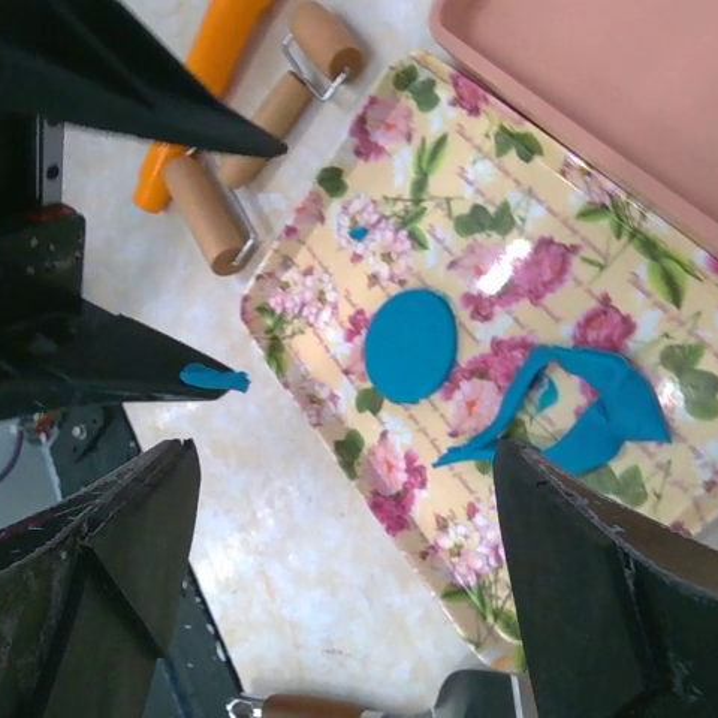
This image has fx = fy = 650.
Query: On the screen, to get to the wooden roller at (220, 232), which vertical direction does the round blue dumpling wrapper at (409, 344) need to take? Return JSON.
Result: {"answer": "up"}
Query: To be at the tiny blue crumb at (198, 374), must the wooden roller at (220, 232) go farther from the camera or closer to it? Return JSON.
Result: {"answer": "closer"}
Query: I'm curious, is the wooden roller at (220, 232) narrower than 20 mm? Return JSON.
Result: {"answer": false}
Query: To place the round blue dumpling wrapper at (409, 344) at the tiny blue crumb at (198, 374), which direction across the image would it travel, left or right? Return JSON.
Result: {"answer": "left"}
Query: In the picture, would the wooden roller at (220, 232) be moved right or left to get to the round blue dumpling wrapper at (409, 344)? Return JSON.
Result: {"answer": "right"}
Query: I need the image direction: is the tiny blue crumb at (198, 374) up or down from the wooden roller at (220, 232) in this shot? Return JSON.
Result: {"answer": "down"}
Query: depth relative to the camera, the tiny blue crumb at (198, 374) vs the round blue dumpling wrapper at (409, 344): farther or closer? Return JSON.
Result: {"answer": "closer"}
